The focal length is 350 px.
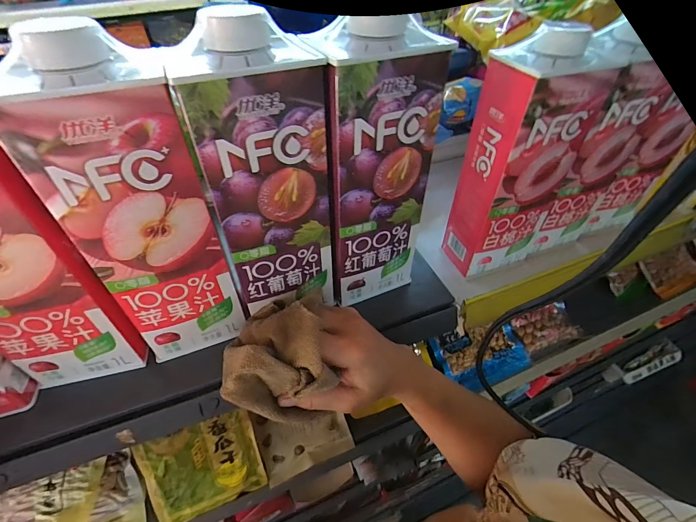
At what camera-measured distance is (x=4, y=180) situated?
0.193 metres

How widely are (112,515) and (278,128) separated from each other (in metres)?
0.536

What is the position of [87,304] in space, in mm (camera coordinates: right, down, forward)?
(-199, 34, 265)

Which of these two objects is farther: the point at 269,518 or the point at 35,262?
the point at 269,518

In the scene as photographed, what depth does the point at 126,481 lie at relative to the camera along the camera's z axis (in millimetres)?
465

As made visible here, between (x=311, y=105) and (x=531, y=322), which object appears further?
(x=531, y=322)

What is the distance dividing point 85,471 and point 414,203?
0.536m

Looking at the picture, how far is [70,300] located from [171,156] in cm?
14.1

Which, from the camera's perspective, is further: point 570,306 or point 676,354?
point 676,354

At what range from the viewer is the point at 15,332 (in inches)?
10.29

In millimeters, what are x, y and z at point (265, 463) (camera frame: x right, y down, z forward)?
(-119, 293, 497)

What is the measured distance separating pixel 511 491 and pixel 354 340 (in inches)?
6.06

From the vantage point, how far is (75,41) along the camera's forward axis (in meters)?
0.188

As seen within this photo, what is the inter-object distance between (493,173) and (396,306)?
172mm

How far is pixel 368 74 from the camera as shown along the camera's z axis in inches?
8.71

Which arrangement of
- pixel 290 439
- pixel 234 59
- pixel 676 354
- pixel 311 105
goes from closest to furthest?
pixel 234 59
pixel 311 105
pixel 290 439
pixel 676 354

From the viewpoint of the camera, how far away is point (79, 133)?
190mm

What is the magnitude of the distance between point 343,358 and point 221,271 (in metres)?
0.125

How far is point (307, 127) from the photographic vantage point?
23.6cm

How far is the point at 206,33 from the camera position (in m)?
0.203

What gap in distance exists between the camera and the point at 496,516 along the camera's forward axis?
0.829ft

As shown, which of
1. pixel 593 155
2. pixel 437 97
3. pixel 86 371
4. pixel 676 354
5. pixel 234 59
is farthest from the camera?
pixel 676 354

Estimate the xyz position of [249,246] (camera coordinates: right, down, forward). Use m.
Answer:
(-0.079, -0.011, 0.279)
